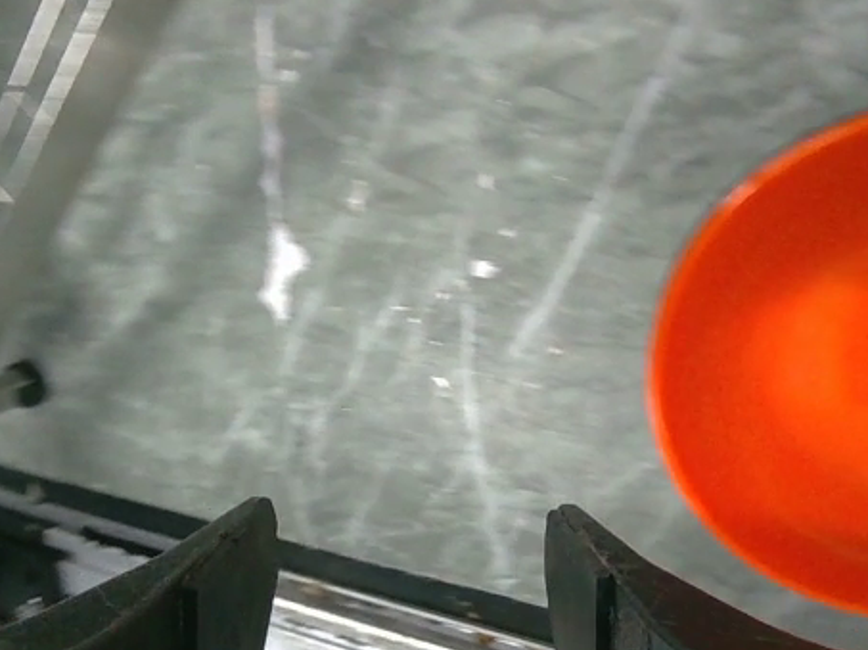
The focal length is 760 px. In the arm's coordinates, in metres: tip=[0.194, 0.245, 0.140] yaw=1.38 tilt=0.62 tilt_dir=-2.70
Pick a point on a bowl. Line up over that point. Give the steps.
Bowl: at (844, 357)
Where the gripper would land: (580, 343)
Gap right in the picture ≈ 0.079 m
Gap up in the picture ≈ 0.012 m
Picture right, in the arm's axes = (cos(yaw), sin(yaw)) = (cos(1.38), sin(1.38)) = (0.190, 0.982)
Picture up, in the arm's axes = (-sin(yaw), cos(yaw)) = (-0.982, 0.190)
Move = gap right × picture right + gap up × picture up = 0.079 × (0.190, 0.982) + 0.012 × (-0.982, 0.190) = (0.003, 0.080) m
Goal = tip + move = (0.194, 0.245) + (0.003, 0.080) = (0.197, 0.325) m
Length of the move = √(0.003² + 0.080²) = 0.080 m
Lined up already (within 0.02 m)? 0.080 ≥ 0.02, so no
